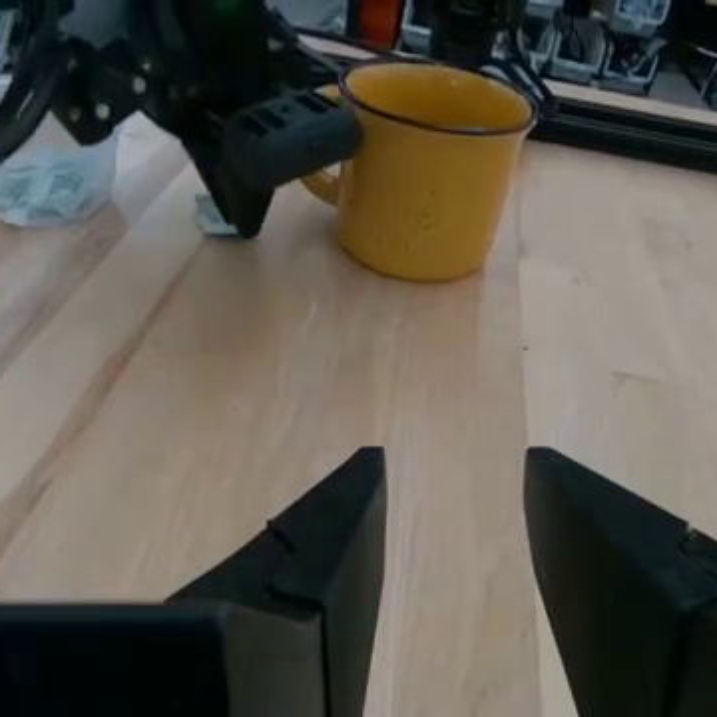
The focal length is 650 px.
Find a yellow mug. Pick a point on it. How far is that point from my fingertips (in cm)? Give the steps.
Where the fingertips would meet: pixel (451, 475), depth ≈ 10.9 cm
Yellow mug: pixel (419, 190), depth ≈ 33.5 cm
Ahead = object depth - fingertip depth = 33.5 - 10.9 = 22.6 cm
Right of the fingertips ≈ 0.5 cm
Down from the fingertips ≈ -10.9 cm
Total distance = √(ahead² + right² + down²) = √(22.6² + 0.5² + (-10.9)²) = 25.1 cm
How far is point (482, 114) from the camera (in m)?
0.37
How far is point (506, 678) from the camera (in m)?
0.21
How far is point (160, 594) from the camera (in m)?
0.22
